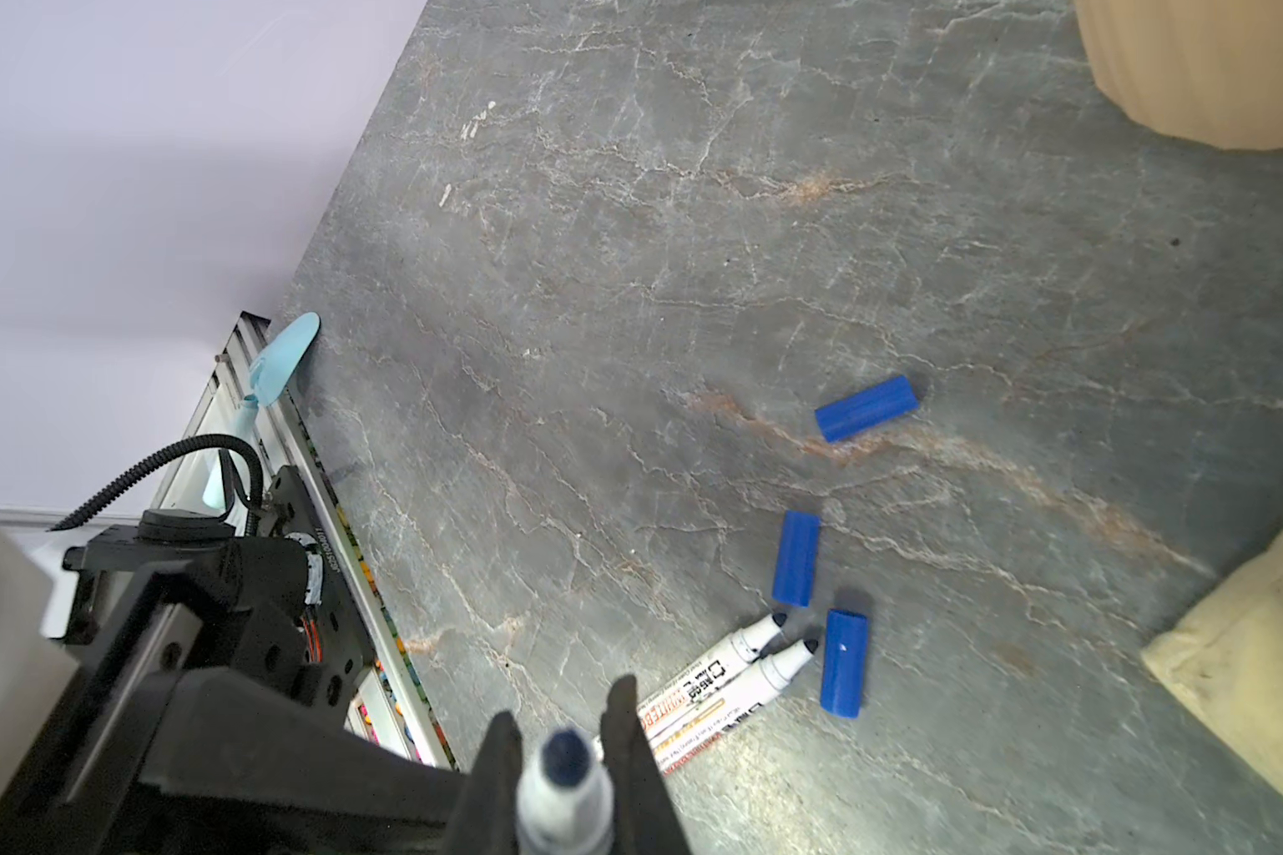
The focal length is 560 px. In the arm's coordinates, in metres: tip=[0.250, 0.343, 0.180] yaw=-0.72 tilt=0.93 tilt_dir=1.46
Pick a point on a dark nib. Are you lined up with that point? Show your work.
Dark nib: pixel (563, 760)
Spot straight below the gripper: (803, 647)
Offset right in the image ≈ 0.023 m, after correcting for the viewing angle (in raw pixels, the point is left of the landing spot)
Offset up in the image ≈ 0.007 m, after correcting for the viewing angle (in raw pixels, the point is below the landing spot)
Image right, in the arm's axes = (cos(yaw), sin(yaw)) = (cos(-0.72), sin(-0.72)) = (0.752, -0.659)
Image up, in the arm's axes = (-sin(yaw), cos(yaw)) = (0.659, 0.752)
Move = offset right × image right + offset up × image up = 0.023 × (0.752, -0.659) + 0.007 × (0.659, 0.752) = (0.022, -0.010) m
New position = tip + move = (0.250, 0.343) + (0.022, -0.010) = (0.272, 0.333) m
Distance to move = √(0.022² + (-0.010)²) = 0.024 m
Lined up (within 0.02 m)? 0.024 ≥ 0.02, so no
